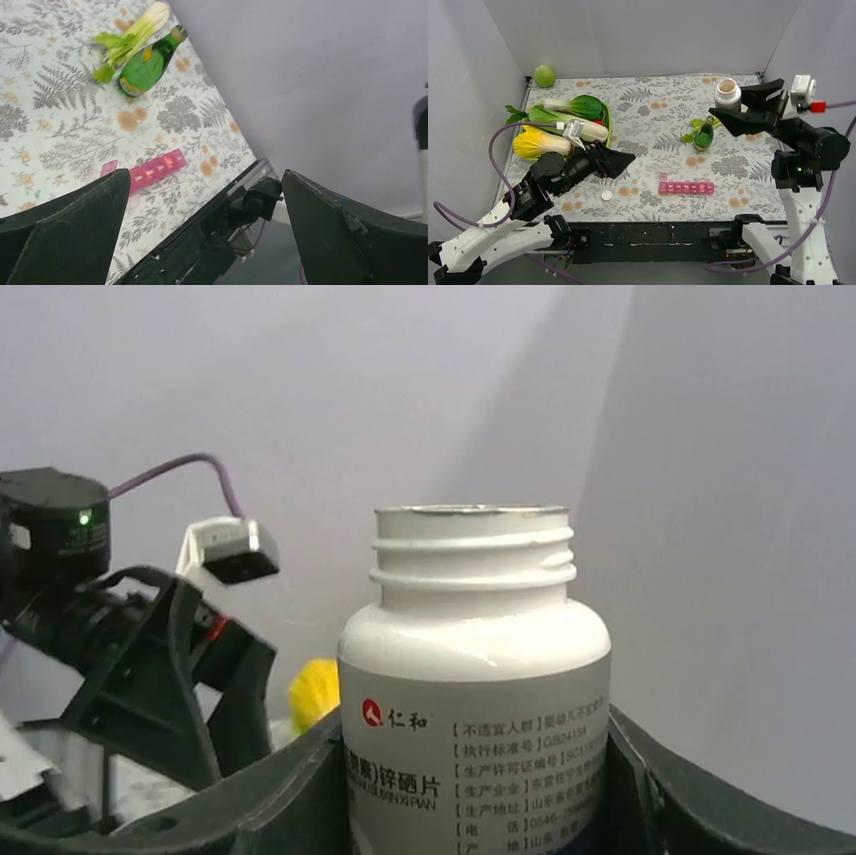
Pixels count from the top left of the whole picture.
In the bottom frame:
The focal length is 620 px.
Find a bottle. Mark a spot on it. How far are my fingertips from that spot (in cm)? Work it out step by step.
Where the fingertips would meet: at (480, 710), depth: about 14.9 cm
Bottle: at (472, 719), depth: about 9.3 cm
Ahead = object depth - fingertip depth = 9.3 - 14.9 = -5.6 cm
Right of the fingertips: about 0.0 cm
Down from the fingertips: about -0.6 cm
Total distance = sqrt(ahead^2 + right^2 + down^2) = sqrt((-5.6)^2 + 0.0^2 + (-0.6)^2) = 5.6 cm
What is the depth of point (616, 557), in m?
1.016
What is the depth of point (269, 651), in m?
0.463
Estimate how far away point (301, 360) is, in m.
0.780
